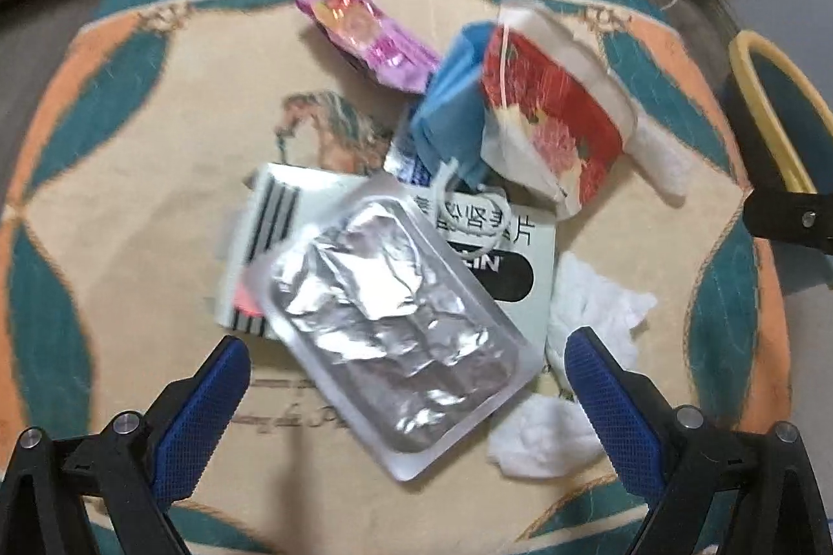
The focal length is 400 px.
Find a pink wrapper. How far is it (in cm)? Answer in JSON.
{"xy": [370, 35], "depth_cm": 19.7}
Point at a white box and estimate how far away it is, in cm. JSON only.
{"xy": [513, 252], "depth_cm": 15.4}
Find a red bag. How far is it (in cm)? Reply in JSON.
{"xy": [552, 122], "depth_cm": 16.2}
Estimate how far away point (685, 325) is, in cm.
16.4
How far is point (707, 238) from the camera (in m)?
0.184
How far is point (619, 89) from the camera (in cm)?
16.7
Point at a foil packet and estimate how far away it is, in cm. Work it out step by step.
Location: (390, 316)
Edge pixels: (316, 386), (464, 265)
Size in pixels = √((464 − 316)² + (386 − 265)²) = 191 px
Physical size ≈ 6.8 cm
Depth = focal length × physical size ÷ size in pixels = 400 × 6.8 ÷ 191 = 14.2 cm
